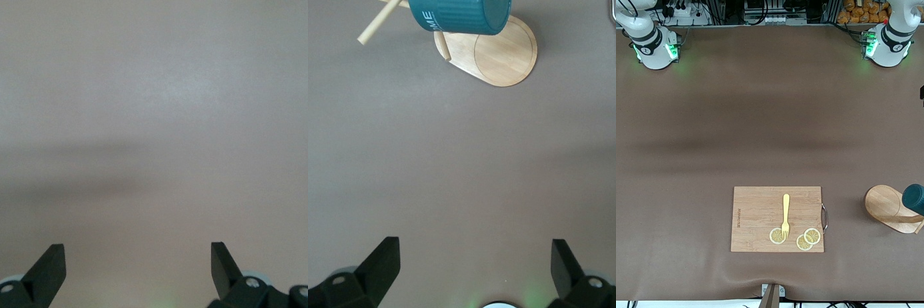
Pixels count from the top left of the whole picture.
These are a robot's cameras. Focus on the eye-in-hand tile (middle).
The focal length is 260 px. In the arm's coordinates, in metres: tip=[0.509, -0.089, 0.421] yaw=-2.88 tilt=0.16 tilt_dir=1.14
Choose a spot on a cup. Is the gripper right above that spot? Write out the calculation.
Cup: at (460, 12)
Going straight down, the gripper lands at: (506, 144)
Offset right in the image ≈ -0.036 m
Offset up in the image ≈ 0.191 m
Image right, in the arm's axes = (cos(yaw), sin(yaw)) = (cos(-2.88), sin(-2.88)) = (-0.966, -0.259)
Image up, in the arm's axes = (-sin(yaw), cos(yaw)) = (0.259, -0.966)
Move = offset right * image right + offset up * image up = -0.036 * (-0.966, -0.259) + 0.191 * (0.259, -0.966) = (0.084, -0.175) m
Goal = tip + move = (0.509, -0.089) + (0.084, -0.175) = (0.593, -0.264) m
Length of the move = sqrt(0.084^2 + (-0.175)^2) = 0.194 m
Lined up (within 0.02 m)? 0.194 >= 0.02, so no
